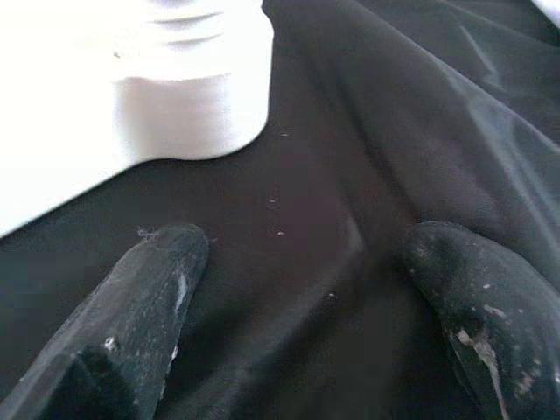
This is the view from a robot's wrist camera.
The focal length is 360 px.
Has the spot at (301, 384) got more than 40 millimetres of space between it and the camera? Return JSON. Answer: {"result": true}
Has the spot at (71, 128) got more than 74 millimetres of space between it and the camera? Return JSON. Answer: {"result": true}
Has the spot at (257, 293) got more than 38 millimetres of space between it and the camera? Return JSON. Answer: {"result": true}
